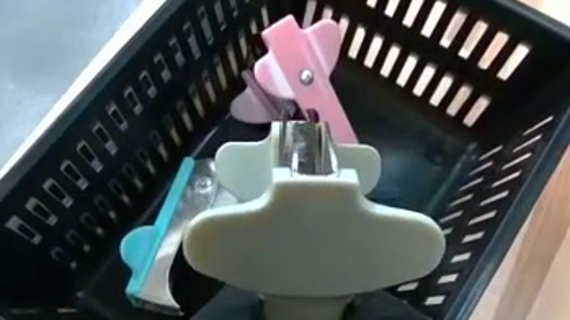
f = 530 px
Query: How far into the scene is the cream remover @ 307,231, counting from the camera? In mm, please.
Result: ~78 millimeters
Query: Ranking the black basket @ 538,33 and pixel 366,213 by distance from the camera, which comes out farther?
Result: the black basket @ 538,33
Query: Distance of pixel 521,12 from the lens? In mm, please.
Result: ~154 millimeters
